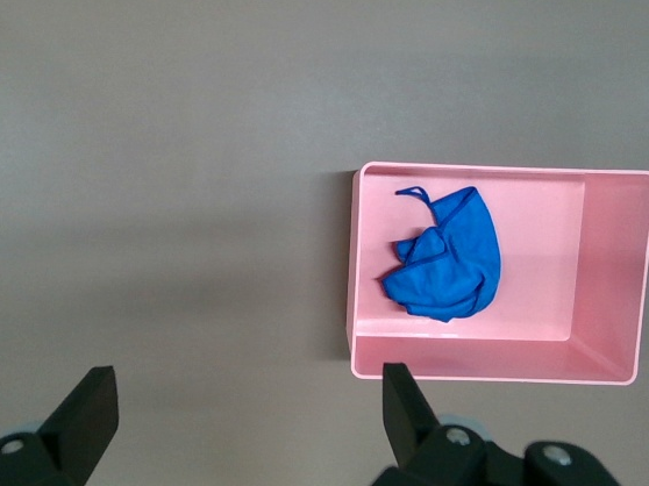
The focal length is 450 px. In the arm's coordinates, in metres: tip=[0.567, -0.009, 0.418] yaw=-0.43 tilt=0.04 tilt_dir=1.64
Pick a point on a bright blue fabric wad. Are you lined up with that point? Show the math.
Bright blue fabric wad: at (446, 281)
Spot straight below the gripper: (274, 227)
Gap right in the image ~ 0.210 m
Gap up in the image ~ -0.063 m
Image right, in the arm's axes = (cos(yaw), sin(yaw)) = (cos(-0.43), sin(-0.43)) = (0.909, -0.417)
Image up, in the arm's axes = (-sin(yaw), cos(yaw)) = (0.417, 0.909)
Move = gap right * image right + gap up * image up = 0.210 * (0.909, -0.417) + (-0.063) * (0.417, 0.909) = (0.165, -0.145) m
Target = tip + move = (0.567, -0.009) + (0.165, -0.145) = (0.732, -0.154) m
Distance to move = sqrt(0.165**2 + (-0.145)**2) = 0.220 m
Lined up (within 0.02 m)? 0.220 >= 0.02, so no
